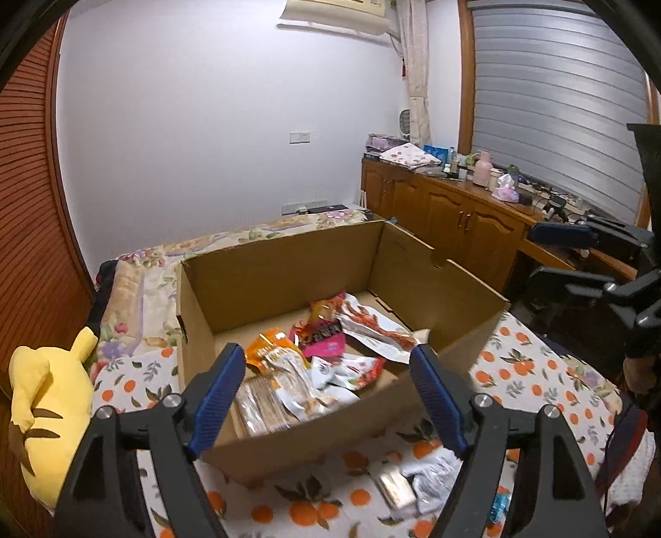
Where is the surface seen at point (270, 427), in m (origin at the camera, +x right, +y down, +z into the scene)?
(-0.057, 0.149, 0.210)

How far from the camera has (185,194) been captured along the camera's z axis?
1662 millimetres

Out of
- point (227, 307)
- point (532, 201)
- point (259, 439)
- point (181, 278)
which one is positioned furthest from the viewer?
point (532, 201)

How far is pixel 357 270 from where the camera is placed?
0.42 metres

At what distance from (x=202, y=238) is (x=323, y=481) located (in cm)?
129.5

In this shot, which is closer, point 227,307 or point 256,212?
point 227,307

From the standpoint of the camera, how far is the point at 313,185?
213.6 cm

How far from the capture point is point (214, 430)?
0.07 metres

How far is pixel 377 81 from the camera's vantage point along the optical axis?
6.104 feet

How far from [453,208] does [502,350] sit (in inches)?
52.40

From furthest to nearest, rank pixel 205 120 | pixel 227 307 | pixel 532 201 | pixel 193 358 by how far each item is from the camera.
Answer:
pixel 205 120 > pixel 532 201 > pixel 227 307 > pixel 193 358

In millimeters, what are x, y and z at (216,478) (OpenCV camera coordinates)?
(-111, 201, 173)

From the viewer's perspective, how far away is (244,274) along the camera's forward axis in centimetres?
32.8

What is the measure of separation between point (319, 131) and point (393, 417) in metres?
2.11

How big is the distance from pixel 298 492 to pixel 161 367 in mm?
236

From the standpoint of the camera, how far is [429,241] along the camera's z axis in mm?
1737

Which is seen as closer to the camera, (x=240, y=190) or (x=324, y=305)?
(x=324, y=305)

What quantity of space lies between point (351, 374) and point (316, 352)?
5.8 cm

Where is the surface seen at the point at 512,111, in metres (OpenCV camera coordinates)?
(1.236, -1.084, 1.211)

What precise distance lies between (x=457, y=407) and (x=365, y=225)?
1.101ft

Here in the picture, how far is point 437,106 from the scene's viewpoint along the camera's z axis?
1700 mm

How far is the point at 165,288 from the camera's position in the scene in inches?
33.93
